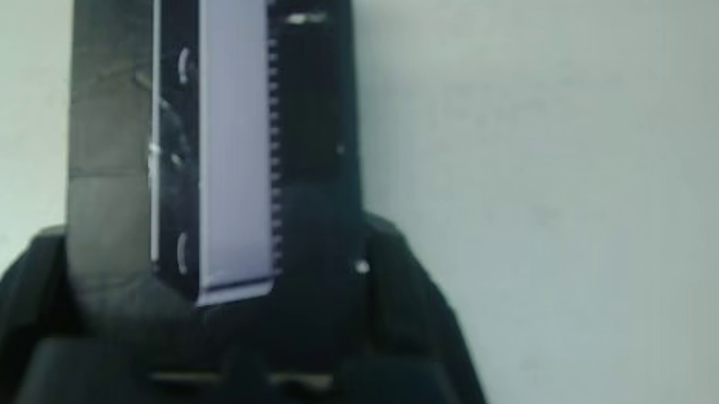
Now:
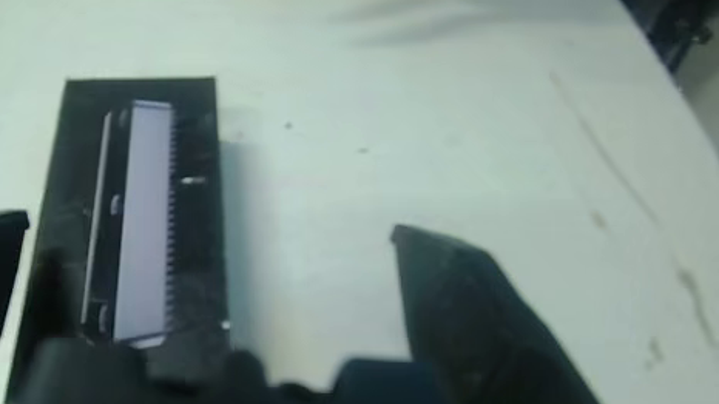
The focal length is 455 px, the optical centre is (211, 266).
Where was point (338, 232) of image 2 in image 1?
[473, 87]
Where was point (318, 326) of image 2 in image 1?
[448, 211]
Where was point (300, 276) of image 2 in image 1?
[423, 147]
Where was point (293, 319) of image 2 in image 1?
[416, 203]
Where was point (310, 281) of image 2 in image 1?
[437, 153]
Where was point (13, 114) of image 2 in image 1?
out of view
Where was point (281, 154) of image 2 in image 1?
out of view
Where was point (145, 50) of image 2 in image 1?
out of view
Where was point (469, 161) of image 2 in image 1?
out of view
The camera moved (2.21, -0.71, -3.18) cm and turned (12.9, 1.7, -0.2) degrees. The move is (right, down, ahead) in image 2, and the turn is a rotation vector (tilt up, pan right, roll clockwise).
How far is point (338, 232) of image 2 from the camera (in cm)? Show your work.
Match in image 1: (473, 87)
Lens distortion: small
Without the rotation = (473, 87) rotated by (-12.9, -1.7, 0.2) degrees = (441, 200)
Shift in x = 441 - 338 = 103 px
Pixels from centre = 441 - 211 = 230 px
Depth = (focal length * move right - pixels from centre * move ahead) / shift = (455 * 2.21 - 230 * (-3.18)) / 103 = (1005.55 - (-731.4)) / 103 = 1736.95 / 103 = 16.9 cm
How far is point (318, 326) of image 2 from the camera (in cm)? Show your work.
Match in image 1: (448, 211)
Lens distortion: small
Without the rotation = (448, 211) rotated by (-12.9, -1.7, 0.2) degrees = (431, 315)
Shift in x = 431 - 318 = 113 px
Pixels from centre = 431 - 211 = 220 px
Depth = (focal length * move right - pixels from centre * move ahead) / shift = (455 * 2.21 - 220 * (-3.18)) / 113 = (1005.55 - (-699.6)) / 113 = 1705.15 / 113 = 15.1 cm
